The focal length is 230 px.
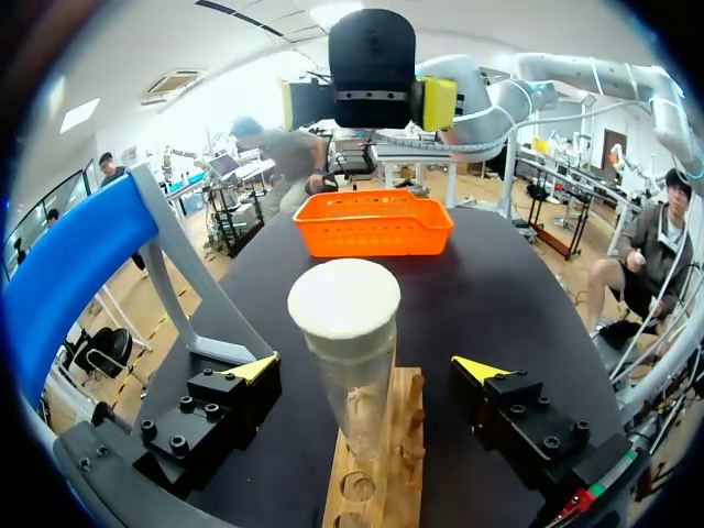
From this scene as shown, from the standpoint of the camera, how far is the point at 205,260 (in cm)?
205.7

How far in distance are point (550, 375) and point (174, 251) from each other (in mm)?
440

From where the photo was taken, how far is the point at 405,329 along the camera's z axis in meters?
0.30

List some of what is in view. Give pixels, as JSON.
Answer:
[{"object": "tube", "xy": [355, 380]}]

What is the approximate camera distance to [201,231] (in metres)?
2.73

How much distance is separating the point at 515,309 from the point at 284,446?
1.198ft

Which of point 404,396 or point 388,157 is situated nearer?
point 404,396

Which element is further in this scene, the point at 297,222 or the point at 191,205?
the point at 191,205

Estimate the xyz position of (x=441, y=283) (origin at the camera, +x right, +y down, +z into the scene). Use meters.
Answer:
(0.131, 0.014, 0.373)

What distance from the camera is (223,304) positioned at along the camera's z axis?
0.20 meters

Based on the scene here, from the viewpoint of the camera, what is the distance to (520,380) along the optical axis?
0.06m

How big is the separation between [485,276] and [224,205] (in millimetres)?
1977

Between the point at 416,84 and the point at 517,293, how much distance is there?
0.35m

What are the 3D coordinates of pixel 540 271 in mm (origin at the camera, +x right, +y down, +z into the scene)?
(358, -8, 371)

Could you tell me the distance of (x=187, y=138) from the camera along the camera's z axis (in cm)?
327.3

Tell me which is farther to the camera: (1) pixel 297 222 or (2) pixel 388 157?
(2) pixel 388 157

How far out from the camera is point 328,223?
0.40 metres

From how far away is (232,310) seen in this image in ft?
0.70
